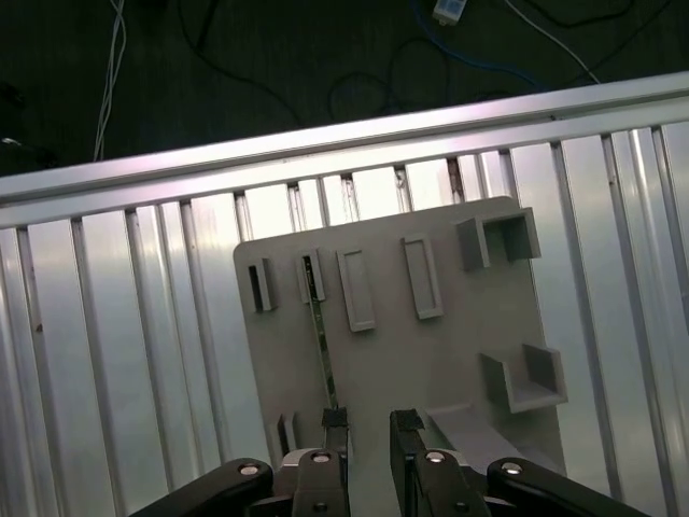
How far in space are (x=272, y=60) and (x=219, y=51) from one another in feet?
0.494

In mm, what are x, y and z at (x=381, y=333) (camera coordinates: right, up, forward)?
(27, -49, 303)

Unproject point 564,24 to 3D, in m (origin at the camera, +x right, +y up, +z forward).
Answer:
(0.621, 0.674, 1.185)

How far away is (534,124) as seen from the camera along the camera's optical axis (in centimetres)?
31.9

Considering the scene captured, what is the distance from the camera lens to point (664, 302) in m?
0.317

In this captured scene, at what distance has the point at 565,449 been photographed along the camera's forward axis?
1.021 feet

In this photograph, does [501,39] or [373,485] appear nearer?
[373,485]

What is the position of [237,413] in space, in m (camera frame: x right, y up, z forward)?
(-0.077, -0.108, 0.307)

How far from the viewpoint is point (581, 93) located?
31.9 cm

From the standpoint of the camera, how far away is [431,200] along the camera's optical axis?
315 millimetres

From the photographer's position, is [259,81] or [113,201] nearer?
[113,201]

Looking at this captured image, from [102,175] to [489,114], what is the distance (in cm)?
28.9

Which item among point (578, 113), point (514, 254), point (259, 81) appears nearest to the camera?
point (514, 254)

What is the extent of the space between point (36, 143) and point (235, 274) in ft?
3.873

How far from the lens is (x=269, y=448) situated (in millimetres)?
300

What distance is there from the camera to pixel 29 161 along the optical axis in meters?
1.140

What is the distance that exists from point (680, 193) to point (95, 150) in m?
1.272

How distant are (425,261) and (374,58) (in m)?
1.033

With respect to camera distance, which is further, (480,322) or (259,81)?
(259,81)

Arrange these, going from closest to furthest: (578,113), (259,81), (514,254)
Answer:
(514,254) → (578,113) → (259,81)

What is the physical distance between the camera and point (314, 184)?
0.314 m

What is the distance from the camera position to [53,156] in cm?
114.4

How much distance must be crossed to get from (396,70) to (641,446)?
1.084 m
